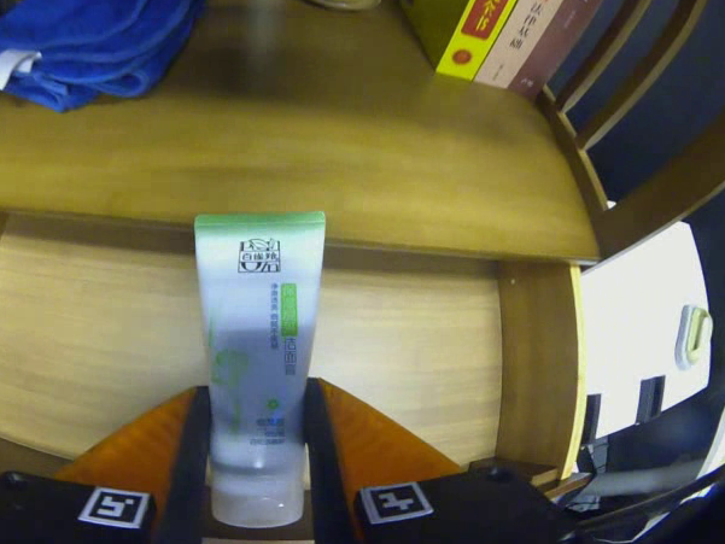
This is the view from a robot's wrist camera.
<question>How far is the folded blue towel from where the picture was taken (inches)? Format: JSON</question>
<answer>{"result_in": 6.3}</answer>
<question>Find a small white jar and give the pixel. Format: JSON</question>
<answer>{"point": null}</answer>
<question>Let me know the depth of the drawer @ x=103, y=340. [inches] Format: JSON</question>
<answer>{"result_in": 10.4}</answer>
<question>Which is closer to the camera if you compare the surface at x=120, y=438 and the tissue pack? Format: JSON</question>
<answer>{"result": null}</answer>
<question>Find a white-and-green tube and give the pixel. Format: JSON</question>
<answer>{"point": [256, 329]}</answer>
<question>Could you work out the distance between the surface at x=215, y=174 and the surface at x=543, y=420 (inches)? Format: JSON</question>
<answer>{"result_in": 12.9}</answer>
